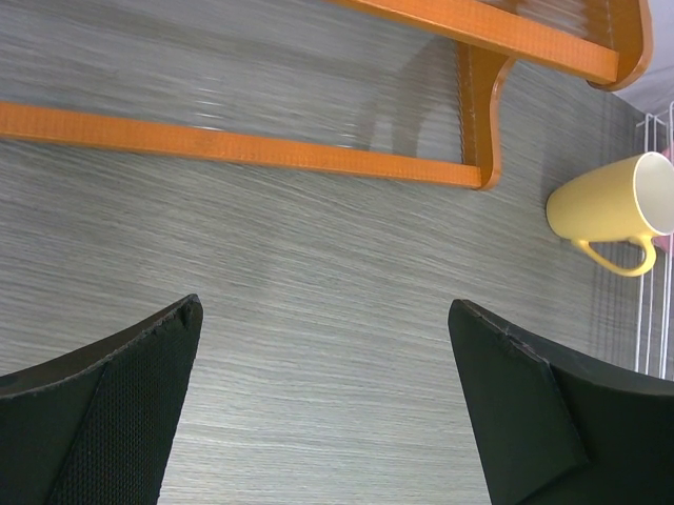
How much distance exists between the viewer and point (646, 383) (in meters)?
0.072

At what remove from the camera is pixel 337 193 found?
35.5cm

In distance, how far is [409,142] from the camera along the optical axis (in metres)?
0.389

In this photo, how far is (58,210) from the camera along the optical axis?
0.269 m

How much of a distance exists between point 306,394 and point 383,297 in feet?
0.343

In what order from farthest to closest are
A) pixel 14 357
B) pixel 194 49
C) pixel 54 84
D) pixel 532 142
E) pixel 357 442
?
pixel 532 142 > pixel 357 442 > pixel 194 49 > pixel 54 84 > pixel 14 357

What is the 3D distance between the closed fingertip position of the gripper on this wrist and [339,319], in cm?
19.8

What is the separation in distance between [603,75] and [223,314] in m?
0.311

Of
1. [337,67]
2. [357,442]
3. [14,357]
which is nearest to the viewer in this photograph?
[14,357]

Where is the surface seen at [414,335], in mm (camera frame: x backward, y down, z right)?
(-373, 72, 69)

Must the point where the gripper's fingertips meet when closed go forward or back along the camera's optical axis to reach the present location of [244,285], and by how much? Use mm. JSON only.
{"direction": "forward", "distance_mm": 165}

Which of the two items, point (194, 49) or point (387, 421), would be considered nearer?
point (194, 49)

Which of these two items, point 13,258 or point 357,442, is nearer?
point 13,258

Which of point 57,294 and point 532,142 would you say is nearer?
point 57,294

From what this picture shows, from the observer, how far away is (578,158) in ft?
1.625

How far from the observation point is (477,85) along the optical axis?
39.8cm

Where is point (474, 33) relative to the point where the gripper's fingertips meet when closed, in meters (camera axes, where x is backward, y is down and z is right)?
(-0.076, -0.140, 0.078)

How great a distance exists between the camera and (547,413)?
0.084 m

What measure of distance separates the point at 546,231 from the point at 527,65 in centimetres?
19.5

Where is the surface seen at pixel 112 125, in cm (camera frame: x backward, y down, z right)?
(-27.0, -8.5, -14.9)

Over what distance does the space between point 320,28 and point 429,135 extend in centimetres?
13.8

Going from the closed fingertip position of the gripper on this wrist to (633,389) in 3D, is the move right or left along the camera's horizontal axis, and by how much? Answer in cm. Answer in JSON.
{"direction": "right", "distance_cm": 5.0}

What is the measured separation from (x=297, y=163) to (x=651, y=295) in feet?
1.636

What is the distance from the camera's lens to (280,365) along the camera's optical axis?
0.319 metres

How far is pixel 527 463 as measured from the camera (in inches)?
3.67

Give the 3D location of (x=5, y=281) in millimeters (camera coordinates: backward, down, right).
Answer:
(-254, 17, -206)
